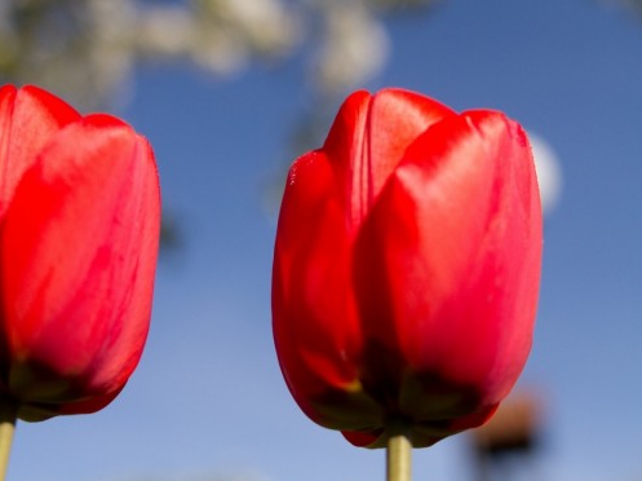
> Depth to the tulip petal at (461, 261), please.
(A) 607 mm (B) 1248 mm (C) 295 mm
C
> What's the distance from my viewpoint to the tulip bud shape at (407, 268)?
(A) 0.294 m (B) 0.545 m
A
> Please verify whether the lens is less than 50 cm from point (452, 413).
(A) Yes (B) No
A
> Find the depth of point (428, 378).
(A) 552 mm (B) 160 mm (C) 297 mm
C
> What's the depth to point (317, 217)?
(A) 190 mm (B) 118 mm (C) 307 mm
C
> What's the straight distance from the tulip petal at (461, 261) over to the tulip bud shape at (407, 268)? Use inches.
0.4 in
